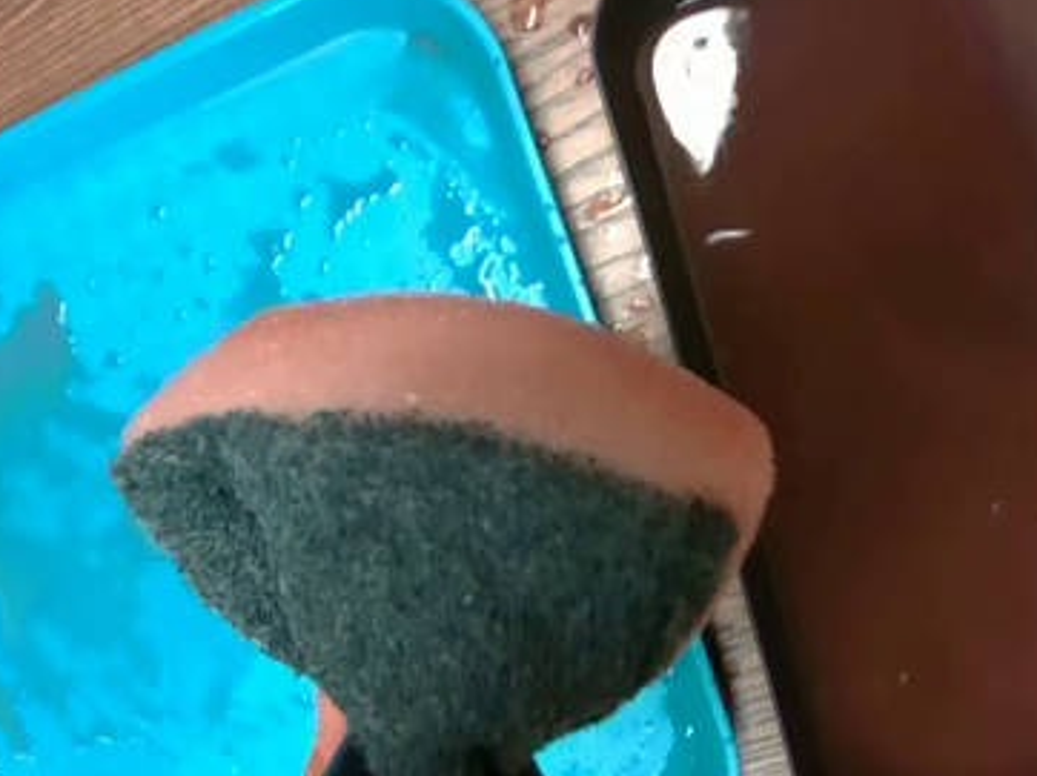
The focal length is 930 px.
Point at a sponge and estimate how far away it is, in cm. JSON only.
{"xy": [439, 568], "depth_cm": 7.3}
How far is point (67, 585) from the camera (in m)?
0.35
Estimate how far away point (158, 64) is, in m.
0.29
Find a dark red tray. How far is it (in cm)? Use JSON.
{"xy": [1012, 396], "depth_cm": 25.1}
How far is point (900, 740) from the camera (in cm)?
27.2
